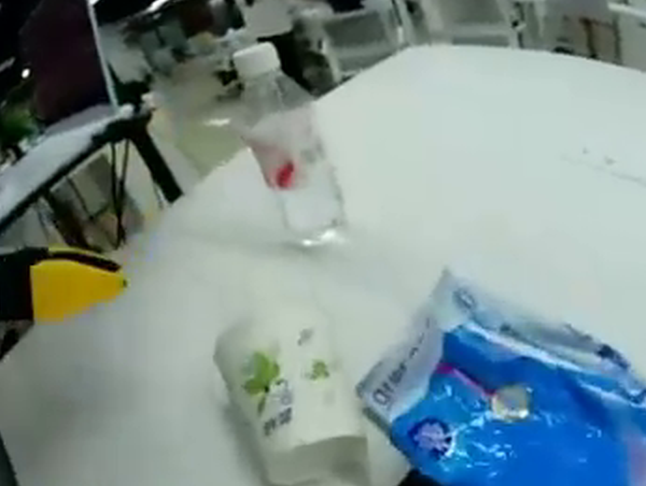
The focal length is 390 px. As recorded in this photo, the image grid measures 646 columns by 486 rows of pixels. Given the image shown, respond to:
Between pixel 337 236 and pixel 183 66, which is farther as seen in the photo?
pixel 183 66

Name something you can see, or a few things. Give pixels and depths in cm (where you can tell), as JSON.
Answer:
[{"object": "clear water bottle", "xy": [292, 157]}, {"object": "white paper cup", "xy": [288, 389], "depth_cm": 17.6}, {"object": "flat blue packet", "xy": [542, 436], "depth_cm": 14.5}, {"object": "monitor", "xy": [64, 45], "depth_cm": 42.7}]

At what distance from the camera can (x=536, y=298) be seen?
0.850 feet

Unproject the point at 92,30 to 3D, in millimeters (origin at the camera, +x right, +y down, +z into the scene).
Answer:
(-256, -278, 378)

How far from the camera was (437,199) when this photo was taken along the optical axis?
15.10 inches

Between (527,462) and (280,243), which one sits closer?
(527,462)

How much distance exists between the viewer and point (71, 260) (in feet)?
0.540

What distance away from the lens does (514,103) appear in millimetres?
550

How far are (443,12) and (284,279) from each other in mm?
2550

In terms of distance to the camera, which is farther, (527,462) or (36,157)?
(36,157)

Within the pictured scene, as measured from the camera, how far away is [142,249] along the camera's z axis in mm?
455

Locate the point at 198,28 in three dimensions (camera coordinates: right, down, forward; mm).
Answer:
(-1381, -2805, 4383)

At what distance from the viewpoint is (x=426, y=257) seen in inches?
12.60

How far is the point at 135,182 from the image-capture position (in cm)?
173.6

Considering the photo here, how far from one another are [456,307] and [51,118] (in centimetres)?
68.0

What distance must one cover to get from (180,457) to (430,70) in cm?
82.9

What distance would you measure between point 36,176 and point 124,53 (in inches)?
197.71

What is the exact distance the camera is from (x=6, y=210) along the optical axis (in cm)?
35.0
